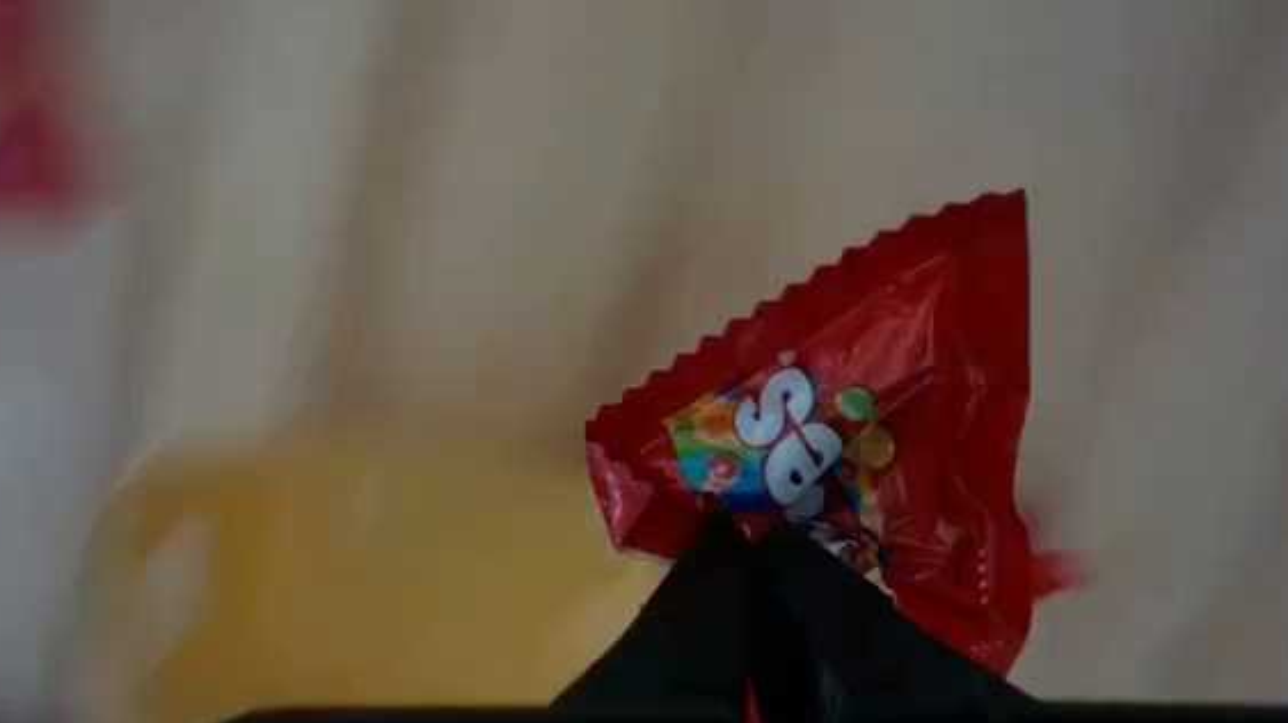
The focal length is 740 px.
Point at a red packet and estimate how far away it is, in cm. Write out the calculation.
Position in the image: (833, 422)
Endpoints: (589, 441), (1019, 432)
Apparent span = √((1019 − 589)² + (441 − 432)²) = 430 px
Actual span ≈ 6.0 cm
Distance = focal length × actual span ÷ apparent span = 740 × 6.0 ÷ 430 = 10.3 cm
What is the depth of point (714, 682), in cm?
6.1
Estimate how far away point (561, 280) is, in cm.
21.1
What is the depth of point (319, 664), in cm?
24.6
